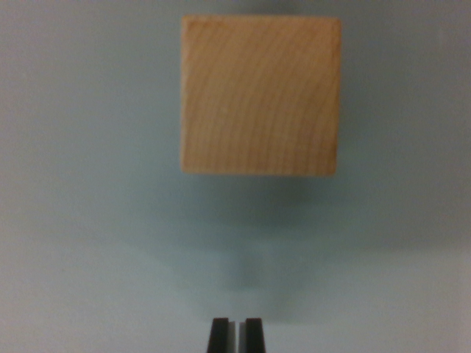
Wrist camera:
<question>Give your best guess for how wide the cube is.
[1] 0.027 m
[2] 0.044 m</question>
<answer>2</answer>
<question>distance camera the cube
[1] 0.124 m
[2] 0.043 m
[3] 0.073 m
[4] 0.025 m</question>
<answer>1</answer>
